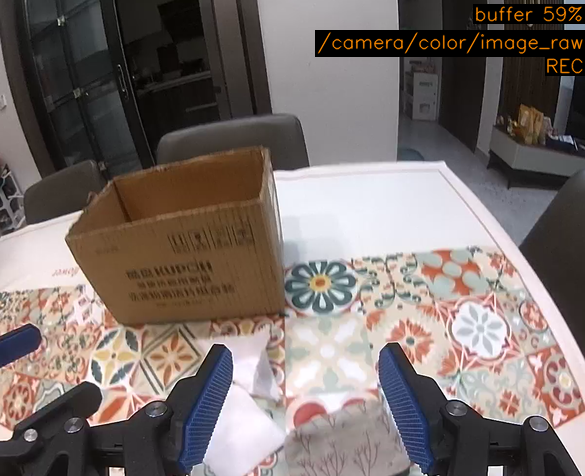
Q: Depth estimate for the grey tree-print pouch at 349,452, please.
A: 0.200 m.
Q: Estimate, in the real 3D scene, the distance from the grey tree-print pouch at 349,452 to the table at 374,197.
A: 0.425 m.
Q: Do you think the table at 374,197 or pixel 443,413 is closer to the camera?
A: Pixel 443,413.
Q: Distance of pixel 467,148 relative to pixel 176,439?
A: 3.118 m.
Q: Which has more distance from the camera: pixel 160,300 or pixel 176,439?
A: Pixel 160,300.
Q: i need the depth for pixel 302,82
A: 1.227 m.
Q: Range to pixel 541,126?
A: 1.562 m.
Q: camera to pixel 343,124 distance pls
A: 1.346 m.
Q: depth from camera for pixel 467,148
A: 2.488 m.
